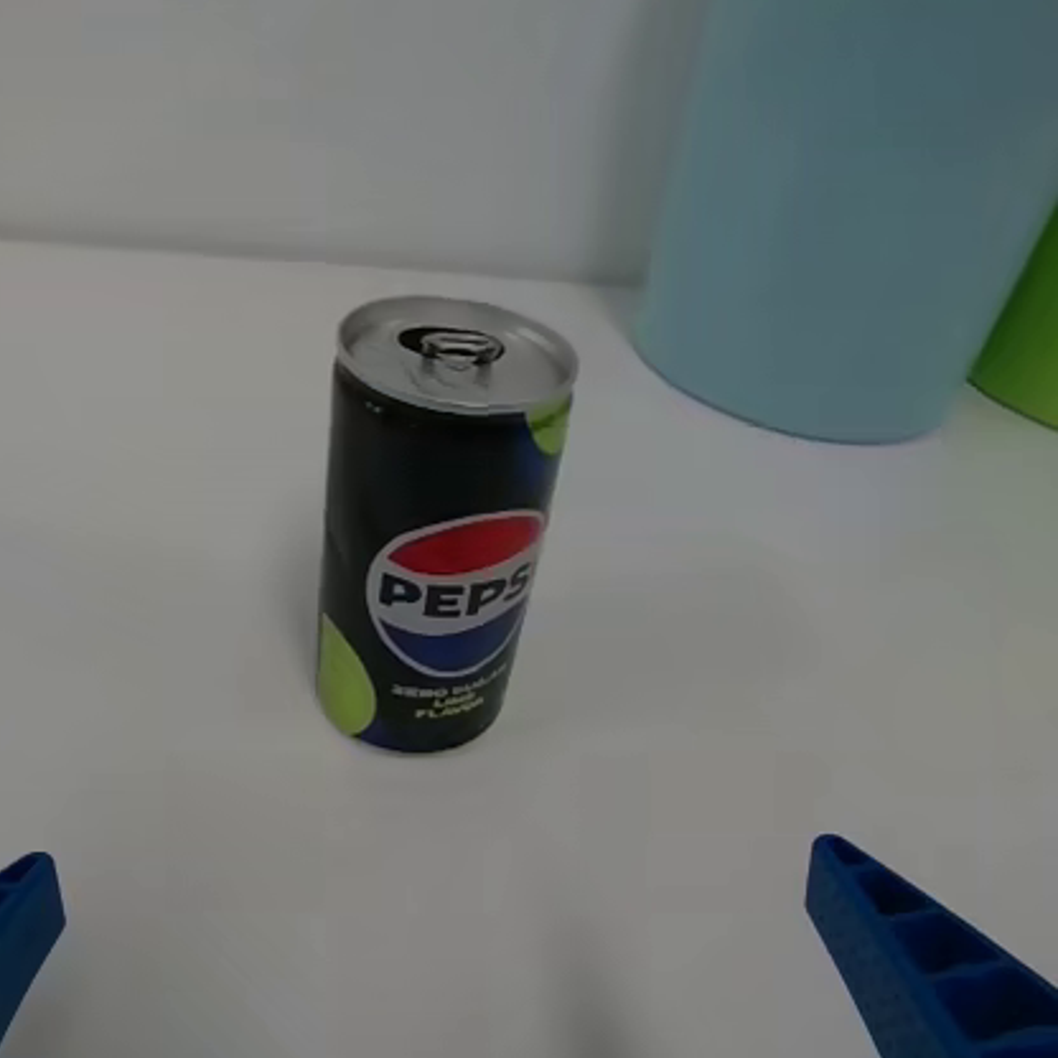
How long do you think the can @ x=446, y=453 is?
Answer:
11.1 cm
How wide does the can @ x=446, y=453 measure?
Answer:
4.9 cm
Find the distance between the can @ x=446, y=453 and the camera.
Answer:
20.2 cm
